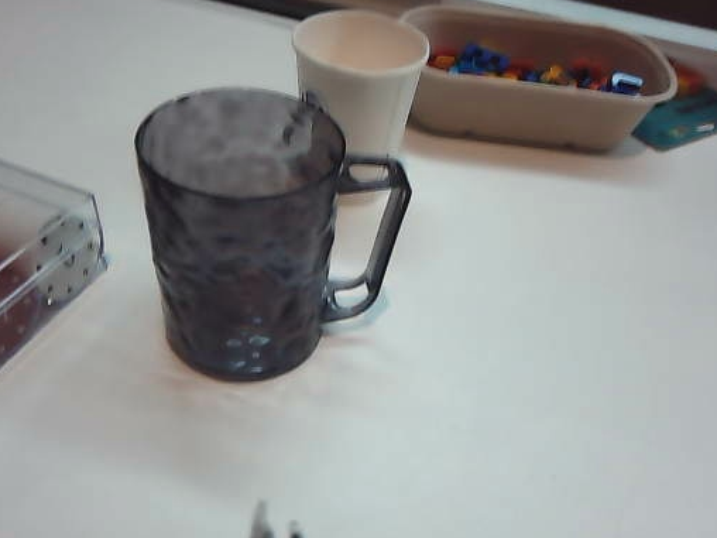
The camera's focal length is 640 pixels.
**Give me the depth of the surface at (263, 157).**
Its depth is about 0.283 meters.

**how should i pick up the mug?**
by the handle, keeping it upright

**Let me know the depth of the mug at (249, 237).**
Looks like 0.221 meters.

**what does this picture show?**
a dark see-through mug on a white table, with a paper cup and a tray of small colorful pieces behind it.

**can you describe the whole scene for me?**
a dark translucent mug with a bumpy surface stands on a white tabletop, its handle pointing right. behind it are a white paper cup and a tan tray holding small colorful pieces. part of a clear plastic box with a dotted pattern pokes in from the left.

**Can you tell me which is farther away, the surface at (316, 359) or the surface at (599, 184)?**
The surface at (599, 184) is the more distant one.

